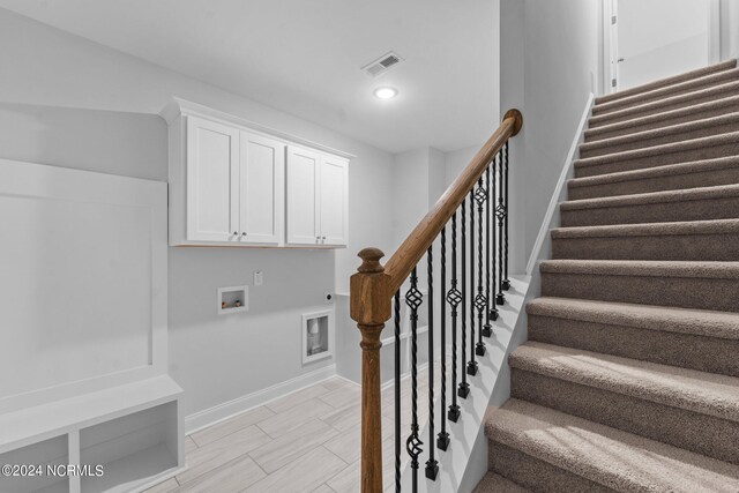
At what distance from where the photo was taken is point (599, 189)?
2.17 metres

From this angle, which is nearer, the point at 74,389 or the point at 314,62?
the point at 74,389

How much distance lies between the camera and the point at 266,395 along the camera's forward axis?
3.17m

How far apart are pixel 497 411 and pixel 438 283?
3294mm

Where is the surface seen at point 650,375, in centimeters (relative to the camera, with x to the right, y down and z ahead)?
(96, 44, 115)

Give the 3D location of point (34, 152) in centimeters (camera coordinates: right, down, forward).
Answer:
(-205, -57, 205)

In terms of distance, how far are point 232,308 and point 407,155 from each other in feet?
10.2

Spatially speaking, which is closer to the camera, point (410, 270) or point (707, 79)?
point (410, 270)

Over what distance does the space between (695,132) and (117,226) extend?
3851 mm

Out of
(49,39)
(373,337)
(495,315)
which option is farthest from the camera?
(49,39)

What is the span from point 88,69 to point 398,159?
11.4 feet

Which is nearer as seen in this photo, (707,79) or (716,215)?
(716,215)

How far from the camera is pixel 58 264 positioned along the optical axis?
211 centimetres

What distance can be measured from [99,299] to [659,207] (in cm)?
345

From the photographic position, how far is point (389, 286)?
37.2 inches

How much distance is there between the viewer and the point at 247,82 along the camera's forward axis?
2.85m

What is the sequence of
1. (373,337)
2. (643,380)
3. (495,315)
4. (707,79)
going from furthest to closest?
1. (707,79)
2. (495,315)
3. (643,380)
4. (373,337)

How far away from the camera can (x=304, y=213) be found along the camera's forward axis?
320cm

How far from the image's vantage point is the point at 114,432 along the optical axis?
7.48 ft

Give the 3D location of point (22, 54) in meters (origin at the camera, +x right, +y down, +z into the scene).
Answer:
(-2.10, -1.16, 2.03)

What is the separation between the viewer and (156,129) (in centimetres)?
254

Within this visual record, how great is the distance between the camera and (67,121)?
7.13ft

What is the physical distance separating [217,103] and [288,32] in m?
1.03
